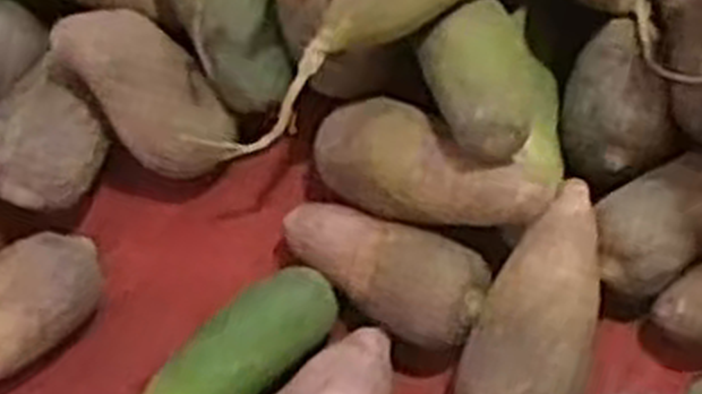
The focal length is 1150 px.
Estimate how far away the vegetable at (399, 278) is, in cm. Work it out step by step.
Opposite edges: (282, 229), (477, 313)
Physical size ≈ 13.3 cm
Size in pixels = sqrt((477 - 282)^2 + (313 - 229)^2) = 212 px
Distance = focal length * physical size / size in pixels = 1150 * 13.3 / 212 = 72.1 cm
